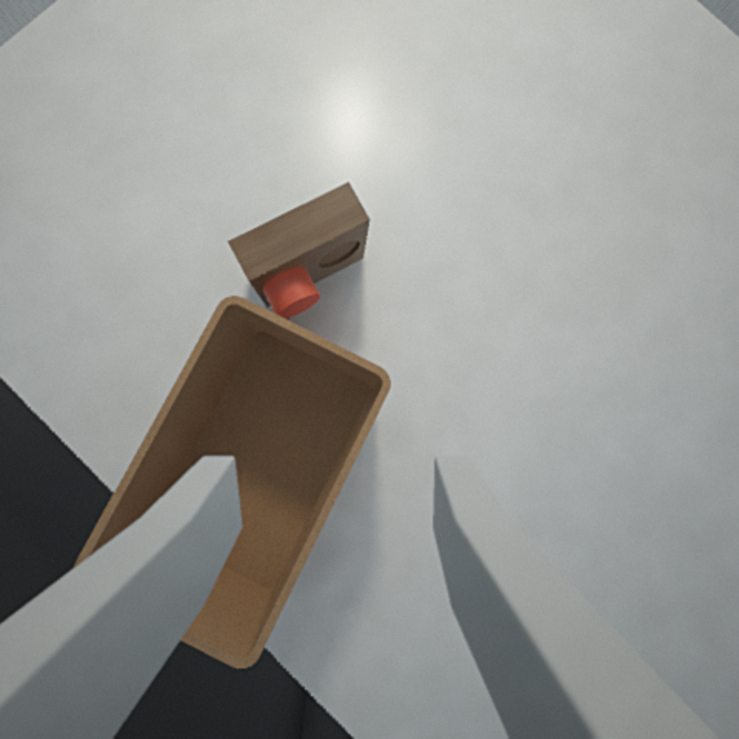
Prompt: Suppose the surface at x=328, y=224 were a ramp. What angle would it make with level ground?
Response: around 0°

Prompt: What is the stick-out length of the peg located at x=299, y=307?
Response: around 2.9 cm

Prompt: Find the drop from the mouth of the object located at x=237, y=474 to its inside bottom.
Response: around 11.3 cm

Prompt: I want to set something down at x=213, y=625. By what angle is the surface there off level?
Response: around 90°

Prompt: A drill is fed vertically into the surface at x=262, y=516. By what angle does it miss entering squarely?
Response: around 0°

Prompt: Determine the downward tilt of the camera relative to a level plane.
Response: around 83°

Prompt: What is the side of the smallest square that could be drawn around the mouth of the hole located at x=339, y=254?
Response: around 4.5 cm

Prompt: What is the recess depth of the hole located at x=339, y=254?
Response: around 0.5 cm

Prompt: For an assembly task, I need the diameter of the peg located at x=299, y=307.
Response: around 4.5 cm

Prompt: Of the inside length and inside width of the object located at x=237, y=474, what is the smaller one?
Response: around 13.5 cm

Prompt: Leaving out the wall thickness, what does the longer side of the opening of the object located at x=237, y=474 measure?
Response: around 22.6 cm

